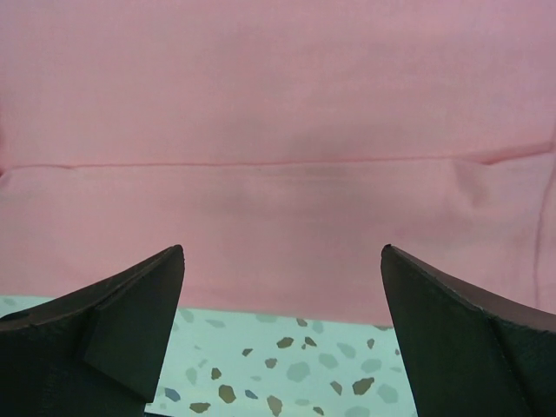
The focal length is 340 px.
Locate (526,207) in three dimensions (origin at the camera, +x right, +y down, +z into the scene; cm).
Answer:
(14.6, -0.4, 20.4)

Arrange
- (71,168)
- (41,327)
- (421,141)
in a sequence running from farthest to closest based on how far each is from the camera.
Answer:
1. (71,168)
2. (421,141)
3. (41,327)

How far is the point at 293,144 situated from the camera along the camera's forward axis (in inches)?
8.46

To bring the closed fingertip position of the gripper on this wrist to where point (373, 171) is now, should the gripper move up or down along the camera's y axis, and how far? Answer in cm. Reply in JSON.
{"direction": "up", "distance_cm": 4.4}

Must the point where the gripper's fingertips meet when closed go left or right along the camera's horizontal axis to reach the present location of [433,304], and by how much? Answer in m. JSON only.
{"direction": "right", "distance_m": 0.044}

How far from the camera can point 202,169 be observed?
0.748 feet

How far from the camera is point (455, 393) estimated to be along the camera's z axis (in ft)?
0.281

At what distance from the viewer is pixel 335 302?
24.1 centimetres

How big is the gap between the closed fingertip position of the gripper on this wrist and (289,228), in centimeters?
8.2

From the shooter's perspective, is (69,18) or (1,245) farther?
(1,245)

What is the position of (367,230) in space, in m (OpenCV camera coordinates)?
(0.054, 0.011, 0.223)

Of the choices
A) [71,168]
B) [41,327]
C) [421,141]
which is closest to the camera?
[41,327]

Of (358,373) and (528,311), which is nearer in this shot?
(528,311)

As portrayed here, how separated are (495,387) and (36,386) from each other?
0.295 feet

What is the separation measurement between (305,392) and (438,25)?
26.6 centimetres

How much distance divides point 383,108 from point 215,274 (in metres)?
0.159

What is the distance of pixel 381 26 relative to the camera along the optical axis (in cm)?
18.9

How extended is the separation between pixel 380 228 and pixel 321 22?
128 millimetres

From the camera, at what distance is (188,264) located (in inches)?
9.87

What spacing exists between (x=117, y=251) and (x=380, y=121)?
0.208 meters

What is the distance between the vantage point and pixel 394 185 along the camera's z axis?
212mm

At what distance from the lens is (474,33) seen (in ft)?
0.600

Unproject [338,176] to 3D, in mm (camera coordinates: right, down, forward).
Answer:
(34, -23, 216)

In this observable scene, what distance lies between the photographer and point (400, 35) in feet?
0.618

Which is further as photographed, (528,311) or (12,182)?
(12,182)

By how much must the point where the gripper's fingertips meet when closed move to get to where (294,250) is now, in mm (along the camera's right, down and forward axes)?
(8, 7, 86)

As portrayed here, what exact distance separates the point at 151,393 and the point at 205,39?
18.9 centimetres
